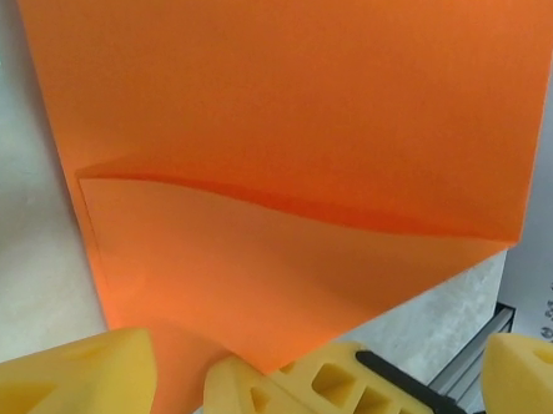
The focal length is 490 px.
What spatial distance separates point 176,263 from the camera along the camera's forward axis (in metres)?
0.126

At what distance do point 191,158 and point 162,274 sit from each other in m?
0.031

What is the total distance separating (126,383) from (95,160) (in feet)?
0.177

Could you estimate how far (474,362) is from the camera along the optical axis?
19.68 inches

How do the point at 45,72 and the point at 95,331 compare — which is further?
the point at 95,331

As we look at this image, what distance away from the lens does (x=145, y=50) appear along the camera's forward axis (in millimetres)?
107

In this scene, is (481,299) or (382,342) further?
(481,299)

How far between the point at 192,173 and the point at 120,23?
0.123ft

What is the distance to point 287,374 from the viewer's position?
0.117 metres

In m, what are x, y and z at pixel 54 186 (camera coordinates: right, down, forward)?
(-0.051, -0.005, 0.117)

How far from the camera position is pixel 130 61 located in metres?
0.108

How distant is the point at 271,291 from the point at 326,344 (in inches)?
0.81

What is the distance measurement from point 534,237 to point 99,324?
1.848 ft

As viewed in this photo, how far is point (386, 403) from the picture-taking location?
116 millimetres

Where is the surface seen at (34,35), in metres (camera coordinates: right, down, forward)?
(-0.050, -0.035, 0.102)

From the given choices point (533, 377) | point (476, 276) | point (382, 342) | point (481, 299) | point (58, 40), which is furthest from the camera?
point (481, 299)

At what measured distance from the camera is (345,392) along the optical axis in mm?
117

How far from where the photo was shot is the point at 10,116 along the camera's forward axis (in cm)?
10.6

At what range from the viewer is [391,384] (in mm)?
120

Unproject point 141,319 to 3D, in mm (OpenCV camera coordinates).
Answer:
(-35, 29, 133)

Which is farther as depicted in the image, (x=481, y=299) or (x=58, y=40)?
(x=481, y=299)

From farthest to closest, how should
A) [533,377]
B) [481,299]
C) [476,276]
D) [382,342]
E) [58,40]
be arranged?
[481,299]
[476,276]
[382,342]
[58,40]
[533,377]

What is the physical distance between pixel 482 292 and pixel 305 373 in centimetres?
38.9
